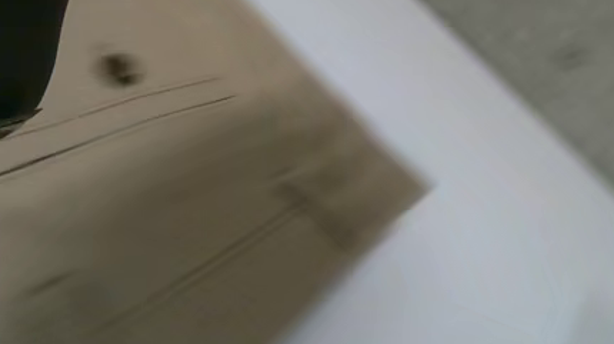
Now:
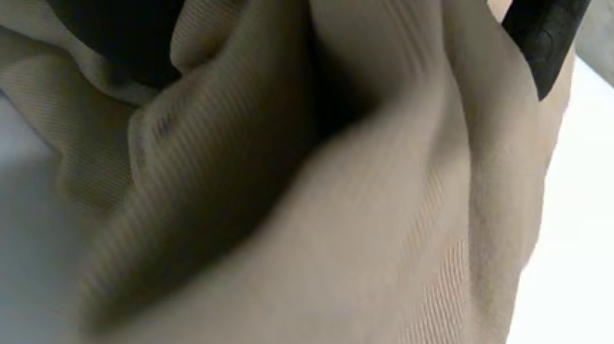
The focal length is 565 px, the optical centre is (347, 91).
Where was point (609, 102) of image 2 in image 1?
[477, 91]
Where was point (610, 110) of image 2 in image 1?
[476, 100]
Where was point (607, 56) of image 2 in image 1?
[488, 45]
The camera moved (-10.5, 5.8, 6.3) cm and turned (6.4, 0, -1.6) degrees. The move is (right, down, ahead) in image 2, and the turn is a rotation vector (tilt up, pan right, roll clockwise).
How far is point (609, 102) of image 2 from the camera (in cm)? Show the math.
Same point in image 1: (477, 91)
Lens distortion: small
Corrected for the turn = (477, 91) rotated by (-6.4, 0, 1.6) degrees = (477, 158)
Disparity in x = 477 − 609 = -132 px
Pixels from centre = 477 − 347 = 130 px
Depth = (focal length × move right − pixels from centre × move ahead) / disparity = (565 × (-10.5) − 130 × 6.3) / (-132) = (-5932.5 − 819) / (-132) = -6751.5 / (-132) = 51.1 cm
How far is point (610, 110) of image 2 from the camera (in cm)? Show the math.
Same point in image 1: (476, 100)
Lens distortion: small
Corrected for the turn = (476, 100) rotated by (-6.4, 0, 1.6) degrees = (476, 167)
Disparity in x = 476 − 610 = -134 px
Pixels from centre = 476 − 347 = 129 px
Depth = (focal length × move right − pixels from centre × move ahead) / disparity = (565 × (-10.5) − 129 × 6.3) / (-134) = (-5932.5 − 812.7) / (-134) = -6745.2 / (-134) = 50.3 cm
